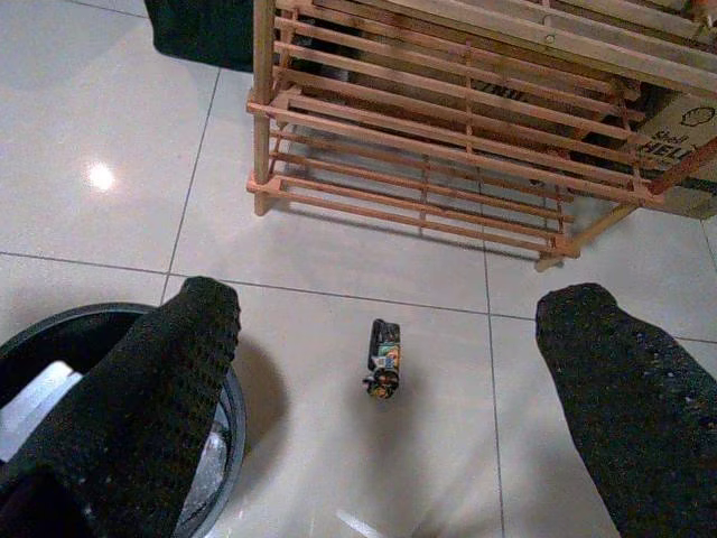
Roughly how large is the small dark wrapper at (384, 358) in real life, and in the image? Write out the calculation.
True size ≈ 11.5 cm
Opposite edges: (378, 397), (390, 322)
Size in pixels = √((390 - 378)² + (397 - 322)²) = 76 px
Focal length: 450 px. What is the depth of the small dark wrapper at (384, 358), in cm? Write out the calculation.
Depth = focal length · true size / size in pixels = 450 · 11.5 / 76 = 68.1 cm
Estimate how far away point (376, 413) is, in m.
0.681
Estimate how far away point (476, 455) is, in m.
0.682
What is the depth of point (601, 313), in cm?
8.4
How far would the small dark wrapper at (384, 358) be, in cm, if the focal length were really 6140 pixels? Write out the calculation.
Depth = focal length · true size / size in pixels = 6140 · 11.5 / 76 = 929.1 cm
